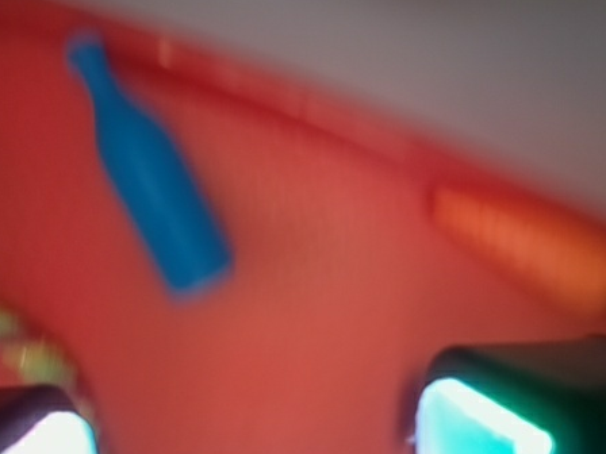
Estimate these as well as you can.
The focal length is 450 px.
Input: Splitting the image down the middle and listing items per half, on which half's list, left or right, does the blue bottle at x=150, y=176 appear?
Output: left
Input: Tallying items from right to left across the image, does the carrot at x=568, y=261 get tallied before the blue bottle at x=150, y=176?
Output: yes
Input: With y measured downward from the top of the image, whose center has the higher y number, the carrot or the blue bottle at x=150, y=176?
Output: the carrot
